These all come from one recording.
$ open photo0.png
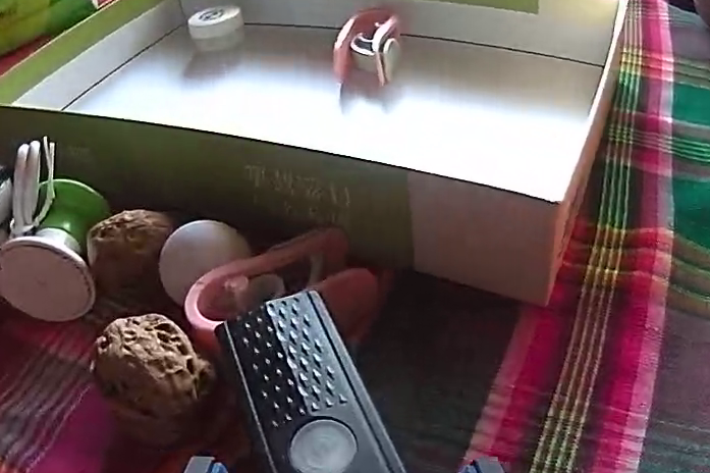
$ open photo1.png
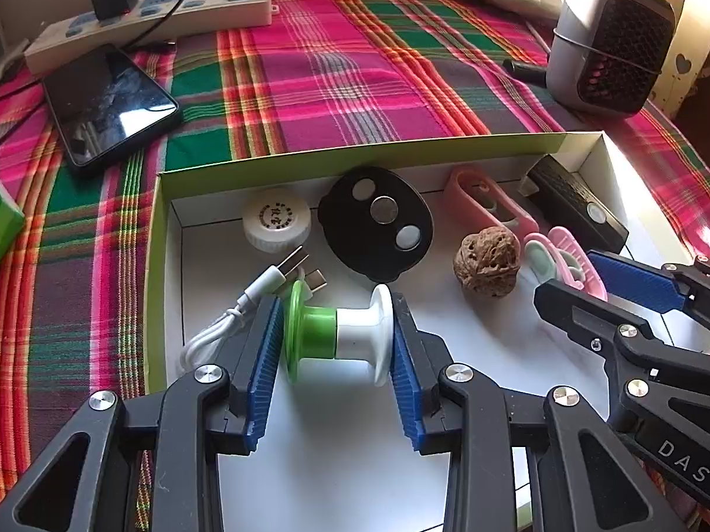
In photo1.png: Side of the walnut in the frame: right.
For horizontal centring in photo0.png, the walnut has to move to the right.
